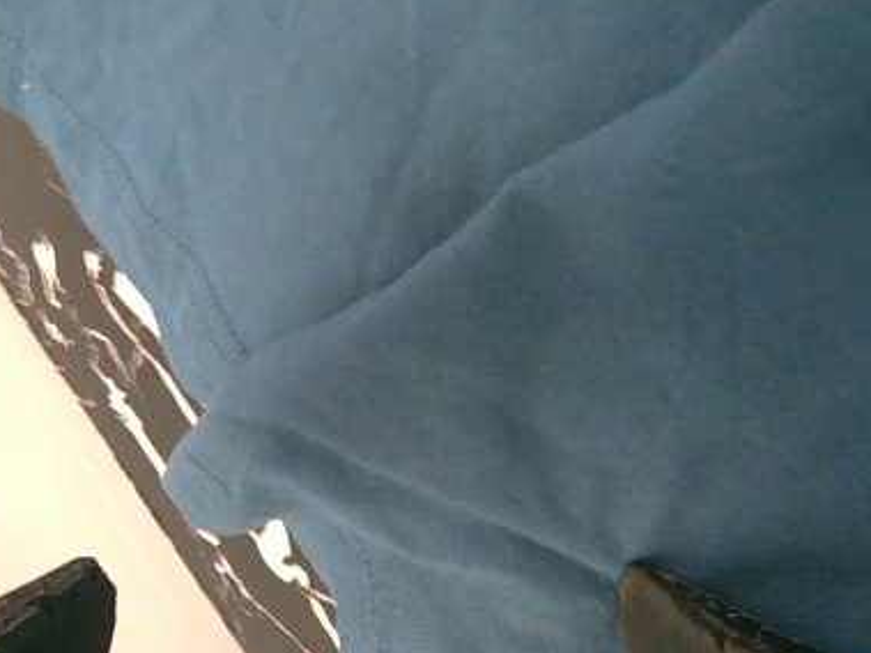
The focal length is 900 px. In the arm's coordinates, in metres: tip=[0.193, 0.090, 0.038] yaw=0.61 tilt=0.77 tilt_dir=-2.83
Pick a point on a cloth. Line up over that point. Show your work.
Cloth: at (575, 240)
Spot straight below the gripper: (431, 529)
Gap right in the picture ≈ 0.015 m
Gap up in the picture ≈ 0.057 m
Picture right, in the arm's axes = (cos(yaw), sin(yaw)) = (cos(0.61), sin(0.61)) = (0.820, 0.573)
Picture up, in the arm's axes = (-sin(yaw), cos(yaw)) = (-0.573, 0.820)
Move = gap right × picture right + gap up × picture up = 0.015 × (0.820, 0.573) + 0.057 × (-0.573, 0.820) = (-0.020, 0.055) m
New position = tip + move = (0.193, 0.090) + (-0.020, 0.055) = (0.173, 0.145) m
Distance to move = √((-0.020)² + 0.055²) = 0.059 m
Lined up already (within 0.02 m)? 0.059 ≥ 0.02, so no
